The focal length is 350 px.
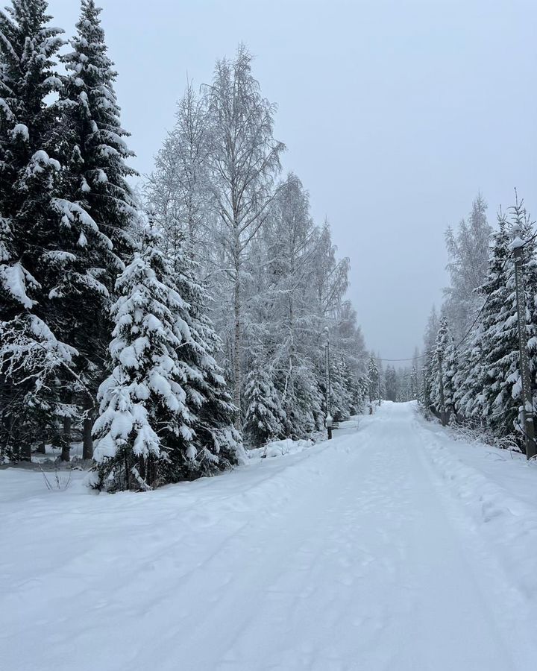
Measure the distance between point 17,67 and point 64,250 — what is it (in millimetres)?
5456

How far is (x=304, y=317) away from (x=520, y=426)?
30.5ft

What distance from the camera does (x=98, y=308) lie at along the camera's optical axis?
10844 mm

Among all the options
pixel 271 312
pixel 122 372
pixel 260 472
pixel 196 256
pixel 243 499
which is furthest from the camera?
pixel 271 312

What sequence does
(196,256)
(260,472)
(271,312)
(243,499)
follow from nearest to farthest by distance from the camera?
(243,499), (260,472), (196,256), (271,312)

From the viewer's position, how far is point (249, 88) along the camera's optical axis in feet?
42.3

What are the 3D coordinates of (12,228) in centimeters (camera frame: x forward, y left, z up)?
(930, 672, 281)

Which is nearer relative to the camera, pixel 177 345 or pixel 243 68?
pixel 177 345

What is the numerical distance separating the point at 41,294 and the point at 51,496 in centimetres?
614

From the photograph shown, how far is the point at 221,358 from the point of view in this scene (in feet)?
44.3

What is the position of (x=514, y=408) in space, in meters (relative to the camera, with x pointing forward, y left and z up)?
(12.83, -8.89, -2.63)

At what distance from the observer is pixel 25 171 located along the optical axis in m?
9.42

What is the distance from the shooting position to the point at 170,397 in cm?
716

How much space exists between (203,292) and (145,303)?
2.62m

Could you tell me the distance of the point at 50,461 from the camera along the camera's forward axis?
39.0 feet

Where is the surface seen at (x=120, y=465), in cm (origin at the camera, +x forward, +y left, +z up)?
(702, 293, -258)

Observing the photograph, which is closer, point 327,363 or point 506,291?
point 506,291

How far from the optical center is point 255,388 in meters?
15.7

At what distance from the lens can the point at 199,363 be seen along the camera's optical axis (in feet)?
30.7

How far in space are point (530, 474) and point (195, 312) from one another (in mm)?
8726

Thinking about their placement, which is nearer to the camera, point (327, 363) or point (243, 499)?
point (243, 499)

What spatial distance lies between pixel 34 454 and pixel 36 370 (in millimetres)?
8350

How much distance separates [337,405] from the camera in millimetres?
30969
